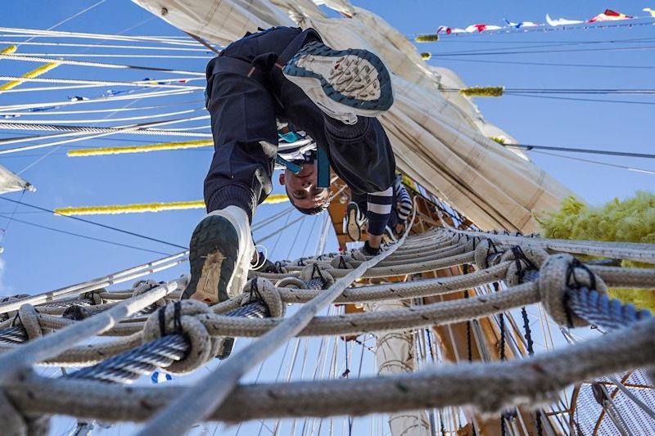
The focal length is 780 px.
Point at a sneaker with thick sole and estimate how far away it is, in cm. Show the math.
Pixel: (341, 81)
Edges: (288, 61), (393, 100)
Size in the image = sqrt((393 - 288)^2 + (100 - 61)^2) = 112 px
Real size: about 27.5 cm
Distance = focal length * real size / size in the image = 780 * 27.5 / 112 = 191.5 cm
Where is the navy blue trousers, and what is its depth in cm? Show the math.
Pixel: (259, 125)
Edges: (208, 91), (391, 181)
Size in the image = sqrt((391 - 208)^2 + (181 - 91)^2) = 204 px
Real size: about 60.9 cm
Distance = focal length * real size / size in the image = 780 * 60.9 / 204 = 232.9 cm
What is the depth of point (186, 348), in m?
1.402
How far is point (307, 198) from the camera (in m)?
3.232
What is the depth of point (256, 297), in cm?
175.4
